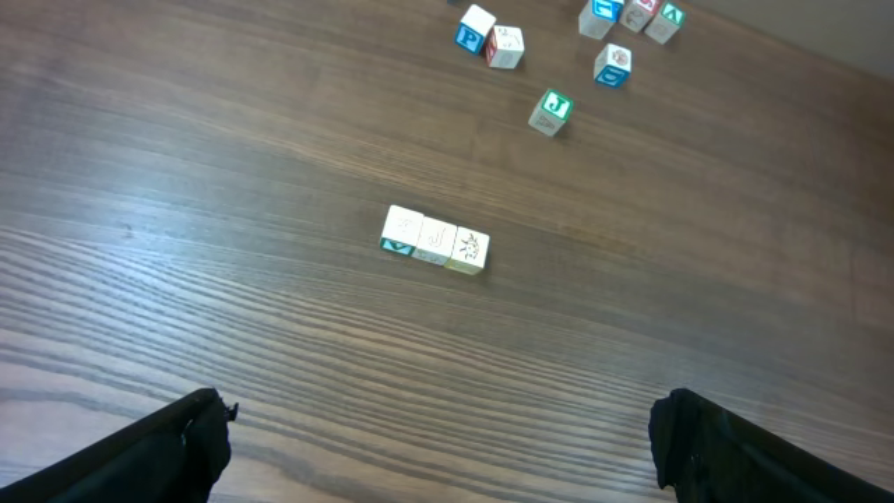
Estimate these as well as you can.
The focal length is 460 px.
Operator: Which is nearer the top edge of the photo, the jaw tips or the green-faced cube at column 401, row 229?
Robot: The green-faced cube at column 401, row 229.
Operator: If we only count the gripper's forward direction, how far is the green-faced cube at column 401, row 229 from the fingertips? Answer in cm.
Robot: 27.7 centimetres.
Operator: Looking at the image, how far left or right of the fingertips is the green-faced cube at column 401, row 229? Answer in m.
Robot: Left 0.040 metres.
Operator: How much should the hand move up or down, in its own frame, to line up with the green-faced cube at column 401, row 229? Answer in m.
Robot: Down 0.077 metres.
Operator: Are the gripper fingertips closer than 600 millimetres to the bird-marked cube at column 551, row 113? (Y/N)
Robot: Y.
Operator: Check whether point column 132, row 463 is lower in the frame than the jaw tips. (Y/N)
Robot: Y.
